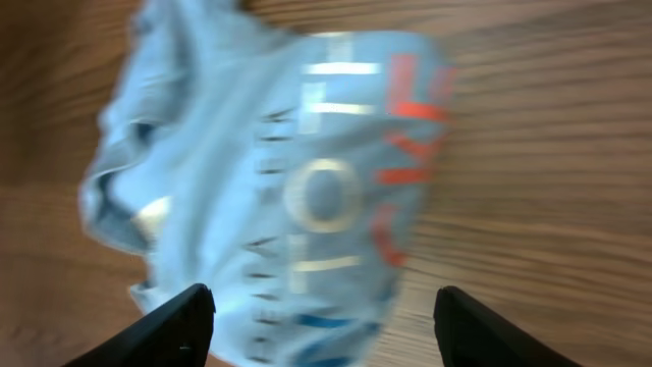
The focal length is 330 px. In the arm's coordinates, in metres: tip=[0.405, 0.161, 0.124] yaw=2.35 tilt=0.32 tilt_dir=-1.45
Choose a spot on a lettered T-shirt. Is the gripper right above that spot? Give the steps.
Lettered T-shirt: pixel (285, 184)
Spot straight below the gripper: (362, 216)
Gap right in the picture ≈ -0.038 m
Gap up in the picture ≈ 0.017 m
Picture right, in the arm's axes = (cos(yaw), sin(yaw)) = (cos(2.35), sin(2.35)) = (-0.703, 0.711)
Picture up, in the arm's axes = (-sin(yaw), cos(yaw)) = (-0.711, -0.703)
Move = gap right × picture right + gap up × picture up = -0.038 × (-0.703, 0.711) + 0.017 × (-0.711, -0.703) = (0.015, -0.039) m
New position = tip + move = (0.405, 0.161) + (0.015, -0.039) = (0.420, 0.122) m
Length of the move = √(0.015² + (-0.039)²) = 0.042 m
Lined up (within 0.02 m)? 0.042 ≥ 0.02, so no
